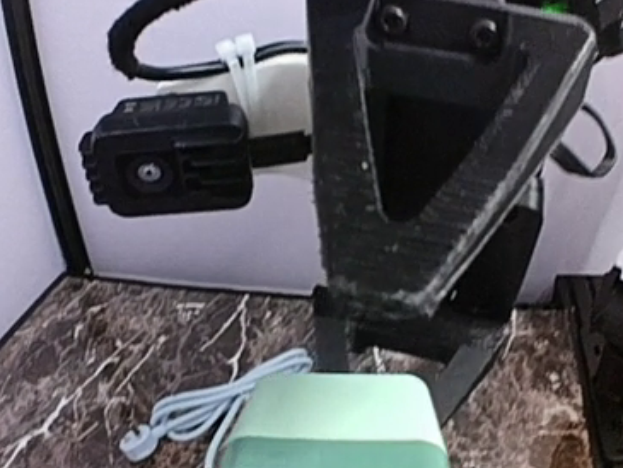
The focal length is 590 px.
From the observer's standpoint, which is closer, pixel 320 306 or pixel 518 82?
pixel 518 82

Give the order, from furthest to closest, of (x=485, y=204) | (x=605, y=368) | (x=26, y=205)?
(x=26, y=205) → (x=605, y=368) → (x=485, y=204)

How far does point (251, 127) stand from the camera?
18.5cm

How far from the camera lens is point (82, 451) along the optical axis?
54.2cm

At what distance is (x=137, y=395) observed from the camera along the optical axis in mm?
614

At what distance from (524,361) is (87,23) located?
2.261 ft

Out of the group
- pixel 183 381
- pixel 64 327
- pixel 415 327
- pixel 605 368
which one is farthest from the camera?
pixel 64 327

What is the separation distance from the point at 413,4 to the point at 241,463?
0.101 metres

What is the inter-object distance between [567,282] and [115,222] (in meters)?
0.656

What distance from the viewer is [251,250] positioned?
818mm

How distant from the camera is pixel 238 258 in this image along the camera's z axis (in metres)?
0.832

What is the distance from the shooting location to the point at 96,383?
2.073ft

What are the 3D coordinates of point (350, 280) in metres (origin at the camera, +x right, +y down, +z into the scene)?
(0.006, 0.007, 0.086)

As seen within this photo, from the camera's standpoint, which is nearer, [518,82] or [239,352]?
[518,82]

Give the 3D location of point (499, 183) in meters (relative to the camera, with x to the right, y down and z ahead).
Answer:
(0.032, -0.008, 0.095)

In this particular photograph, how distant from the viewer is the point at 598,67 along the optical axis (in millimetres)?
595

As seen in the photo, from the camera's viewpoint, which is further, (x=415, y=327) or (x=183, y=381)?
(x=183, y=381)

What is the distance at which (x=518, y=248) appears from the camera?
16.9 centimetres

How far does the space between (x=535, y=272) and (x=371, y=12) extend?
69.7 centimetres

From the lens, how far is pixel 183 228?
0.830m

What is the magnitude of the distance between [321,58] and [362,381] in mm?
65

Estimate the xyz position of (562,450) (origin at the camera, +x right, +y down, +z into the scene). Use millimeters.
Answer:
(235, 208, 496)

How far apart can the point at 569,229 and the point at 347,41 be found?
0.676m
